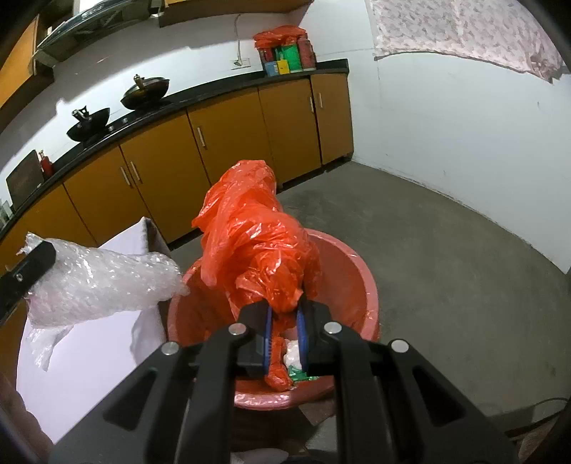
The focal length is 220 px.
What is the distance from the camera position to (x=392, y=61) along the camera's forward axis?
0.903 meters

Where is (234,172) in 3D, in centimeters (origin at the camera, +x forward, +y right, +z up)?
(16.1, -3.8, 4.6)

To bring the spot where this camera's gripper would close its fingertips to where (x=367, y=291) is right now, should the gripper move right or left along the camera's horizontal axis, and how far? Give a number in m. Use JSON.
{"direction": "right", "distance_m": 0.096}

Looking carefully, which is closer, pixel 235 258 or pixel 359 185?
pixel 235 258

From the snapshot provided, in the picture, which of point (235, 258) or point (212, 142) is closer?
point (235, 258)

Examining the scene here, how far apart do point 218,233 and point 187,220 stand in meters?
1.154

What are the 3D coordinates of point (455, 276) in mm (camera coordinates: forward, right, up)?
(692, 710, -182)

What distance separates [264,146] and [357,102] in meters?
0.780

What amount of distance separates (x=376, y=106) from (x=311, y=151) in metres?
0.567

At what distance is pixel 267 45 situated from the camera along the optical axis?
1188 millimetres

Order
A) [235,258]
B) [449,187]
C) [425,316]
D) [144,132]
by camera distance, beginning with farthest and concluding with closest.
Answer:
[449,187] > [144,132] > [425,316] > [235,258]

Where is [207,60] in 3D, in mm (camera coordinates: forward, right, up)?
(1160, -560, 1262)

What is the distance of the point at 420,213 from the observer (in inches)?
40.81

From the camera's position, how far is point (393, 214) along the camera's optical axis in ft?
3.516

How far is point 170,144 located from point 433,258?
132.9 cm

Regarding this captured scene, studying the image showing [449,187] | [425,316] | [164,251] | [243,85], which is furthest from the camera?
[449,187]

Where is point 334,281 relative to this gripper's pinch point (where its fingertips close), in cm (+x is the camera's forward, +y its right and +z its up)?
(20.5, 7.7, -4.0)

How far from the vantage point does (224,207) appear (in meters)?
0.124

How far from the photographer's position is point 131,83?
0.947 meters

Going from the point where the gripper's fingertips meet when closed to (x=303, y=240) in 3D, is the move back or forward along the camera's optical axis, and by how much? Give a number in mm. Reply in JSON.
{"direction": "back", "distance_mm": 23}

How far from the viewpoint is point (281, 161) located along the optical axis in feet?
4.282

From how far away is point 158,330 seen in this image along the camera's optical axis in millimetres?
222

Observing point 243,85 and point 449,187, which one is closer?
point 243,85

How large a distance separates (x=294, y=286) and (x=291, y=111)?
1.313 metres

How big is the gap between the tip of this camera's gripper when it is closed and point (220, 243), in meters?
0.051

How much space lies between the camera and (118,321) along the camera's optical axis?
242 millimetres

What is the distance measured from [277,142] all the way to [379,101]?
0.752m
